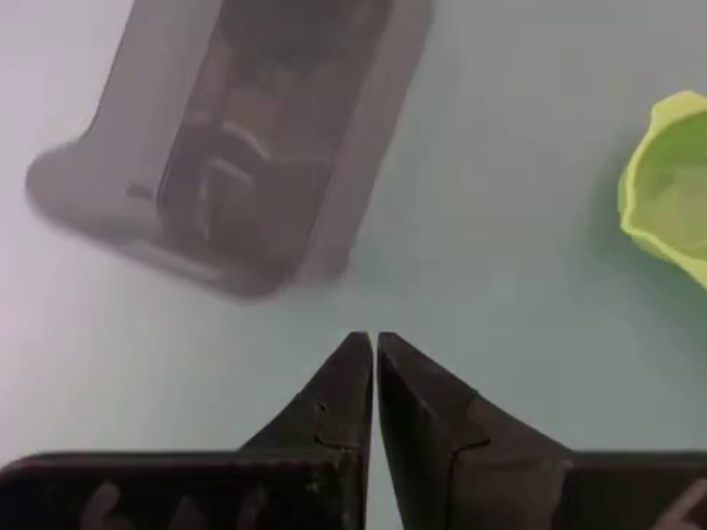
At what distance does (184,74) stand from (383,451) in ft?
0.778

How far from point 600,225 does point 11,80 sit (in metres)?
0.369

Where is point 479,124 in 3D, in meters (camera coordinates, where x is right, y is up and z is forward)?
(0.062, 0.070, 0.242)

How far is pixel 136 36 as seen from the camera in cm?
28.8

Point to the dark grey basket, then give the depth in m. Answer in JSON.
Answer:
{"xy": [236, 133], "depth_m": 0.268}

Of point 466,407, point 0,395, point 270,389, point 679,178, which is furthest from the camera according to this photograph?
point 0,395

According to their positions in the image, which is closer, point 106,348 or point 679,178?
point 679,178

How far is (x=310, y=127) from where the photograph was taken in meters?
0.260

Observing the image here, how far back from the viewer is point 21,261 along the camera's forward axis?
11.52 inches

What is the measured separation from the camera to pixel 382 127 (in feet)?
0.826

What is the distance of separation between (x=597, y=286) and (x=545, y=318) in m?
0.027

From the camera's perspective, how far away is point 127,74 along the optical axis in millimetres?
285

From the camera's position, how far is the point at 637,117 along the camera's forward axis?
227mm

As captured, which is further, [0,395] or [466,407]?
[0,395]

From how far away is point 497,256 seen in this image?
23.5 cm

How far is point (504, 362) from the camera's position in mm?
229

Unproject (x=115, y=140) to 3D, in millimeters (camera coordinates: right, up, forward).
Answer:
(-146, 76, 284)

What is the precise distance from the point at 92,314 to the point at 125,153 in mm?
99
